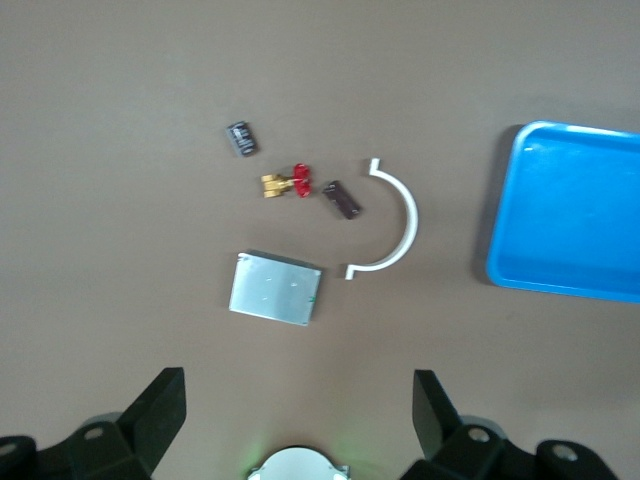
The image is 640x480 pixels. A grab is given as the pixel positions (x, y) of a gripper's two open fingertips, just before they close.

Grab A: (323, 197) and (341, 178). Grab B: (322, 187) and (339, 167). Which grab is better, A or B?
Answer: A

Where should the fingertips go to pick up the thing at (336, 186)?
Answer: [[330, 210], [353, 189]]

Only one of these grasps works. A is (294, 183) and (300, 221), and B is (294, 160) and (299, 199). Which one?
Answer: B

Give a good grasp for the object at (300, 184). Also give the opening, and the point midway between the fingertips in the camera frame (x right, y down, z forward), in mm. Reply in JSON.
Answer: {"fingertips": [[288, 181], [315, 178]], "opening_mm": 42, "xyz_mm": [-34, -101, 607]}

